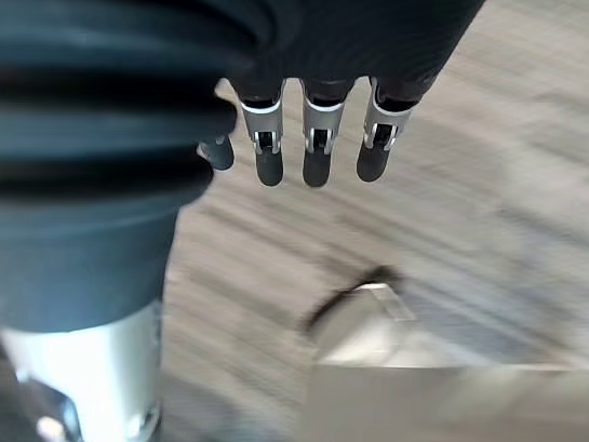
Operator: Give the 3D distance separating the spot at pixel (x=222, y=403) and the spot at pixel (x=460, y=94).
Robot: about 665 mm
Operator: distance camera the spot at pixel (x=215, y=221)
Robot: about 572 mm
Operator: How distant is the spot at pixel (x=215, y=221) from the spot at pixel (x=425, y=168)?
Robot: about 370 mm
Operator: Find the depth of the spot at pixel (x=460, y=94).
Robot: about 573 mm
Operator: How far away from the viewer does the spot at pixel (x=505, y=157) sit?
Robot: about 554 mm
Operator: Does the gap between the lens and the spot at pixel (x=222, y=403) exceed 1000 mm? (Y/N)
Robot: N
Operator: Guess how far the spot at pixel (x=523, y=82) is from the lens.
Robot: about 566 mm
